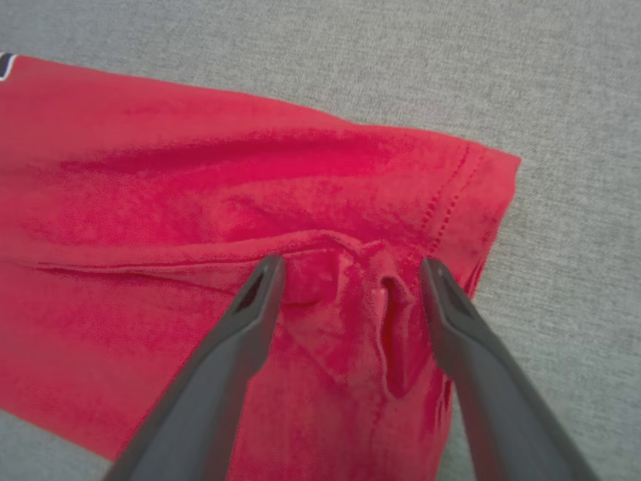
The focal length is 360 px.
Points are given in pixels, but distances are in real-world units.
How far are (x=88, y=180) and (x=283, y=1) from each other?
0.386 ft

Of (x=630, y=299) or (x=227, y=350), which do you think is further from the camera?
(x=630, y=299)

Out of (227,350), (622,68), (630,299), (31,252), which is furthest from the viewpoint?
(31,252)

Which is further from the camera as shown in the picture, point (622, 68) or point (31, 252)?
point (31, 252)

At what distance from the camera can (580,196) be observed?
0.377 feet

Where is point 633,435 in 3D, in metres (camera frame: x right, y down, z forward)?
(0.091, 0.057, 0.097)

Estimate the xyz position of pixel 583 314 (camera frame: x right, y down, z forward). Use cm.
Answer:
(8.2, 2.3, 10.6)

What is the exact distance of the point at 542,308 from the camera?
0.109 metres

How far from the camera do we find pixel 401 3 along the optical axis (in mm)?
151

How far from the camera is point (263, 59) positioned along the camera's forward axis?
0.155 meters

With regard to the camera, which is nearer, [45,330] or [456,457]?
[456,457]

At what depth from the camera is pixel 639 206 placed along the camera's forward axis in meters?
0.111

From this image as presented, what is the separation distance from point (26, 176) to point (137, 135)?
60 mm

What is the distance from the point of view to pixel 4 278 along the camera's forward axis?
0.155 m

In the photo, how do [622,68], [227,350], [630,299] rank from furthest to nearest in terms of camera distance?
[622,68], [630,299], [227,350]

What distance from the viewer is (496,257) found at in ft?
0.377

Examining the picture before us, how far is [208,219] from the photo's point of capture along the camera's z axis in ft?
0.439

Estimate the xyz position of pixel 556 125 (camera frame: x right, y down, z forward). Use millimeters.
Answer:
(85, -42, 123)

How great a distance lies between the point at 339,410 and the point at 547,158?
111mm

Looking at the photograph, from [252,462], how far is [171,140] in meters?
0.118

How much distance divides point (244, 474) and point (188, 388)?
0.227 feet

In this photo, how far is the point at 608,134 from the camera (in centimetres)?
11.9

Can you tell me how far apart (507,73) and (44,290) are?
0.205m
